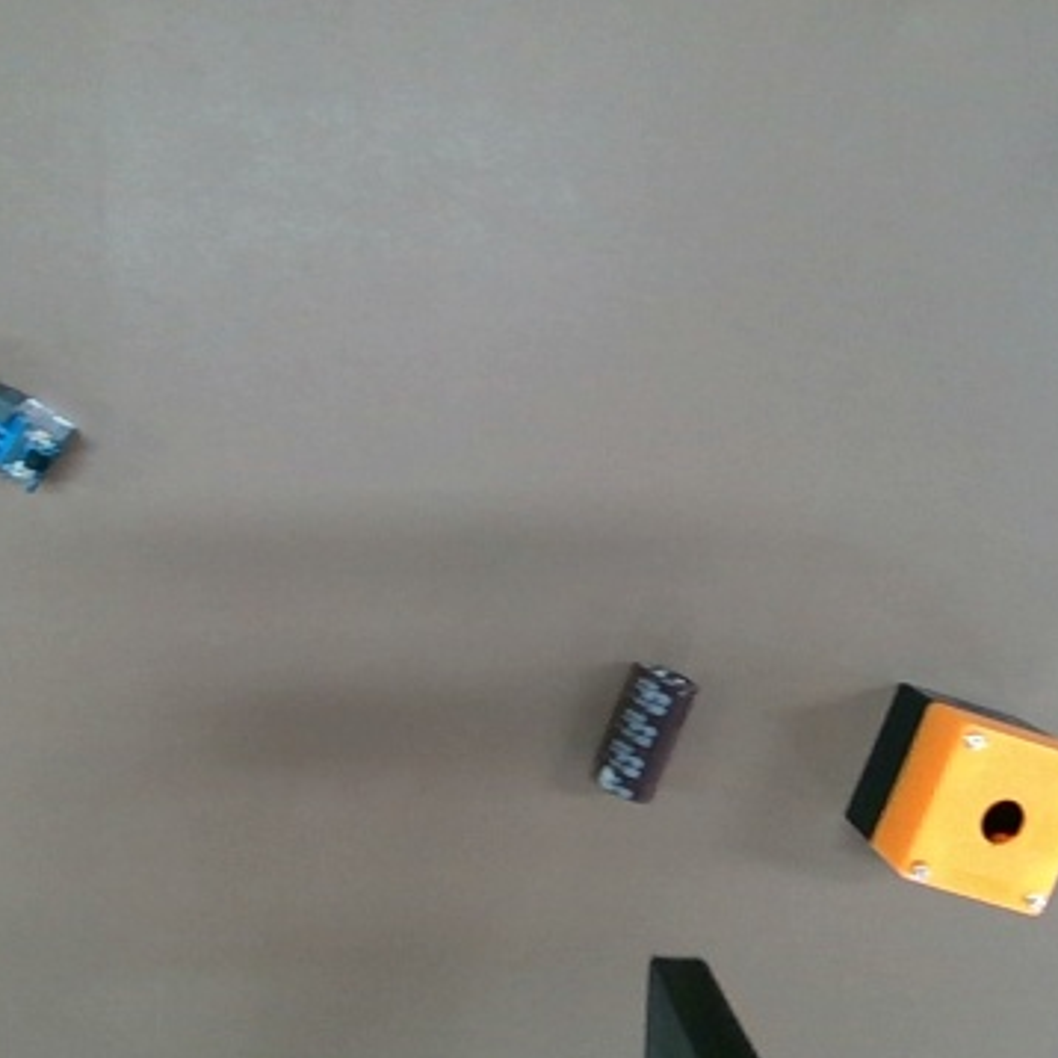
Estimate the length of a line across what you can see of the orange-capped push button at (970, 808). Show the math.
Actual size ≈ 8.3 cm
Endpoints: (939, 887), (1008, 717)
Apparent size = sqrt((1008 - 939)^2 + (887 - 717)^2) = 183 px
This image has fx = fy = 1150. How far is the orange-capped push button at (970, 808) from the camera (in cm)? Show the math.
Distance from the camera = focal length * actual size / apparent size = 1150 * 8.3 / 183 = 52.2 cm
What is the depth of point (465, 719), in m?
0.557
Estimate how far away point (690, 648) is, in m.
0.554
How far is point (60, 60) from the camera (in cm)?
49.0
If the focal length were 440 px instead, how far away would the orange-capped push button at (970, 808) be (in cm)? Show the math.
Distance from the camera = focal length * actual size / apparent size = 440 * 8.3 / 183 = 20.0 cm
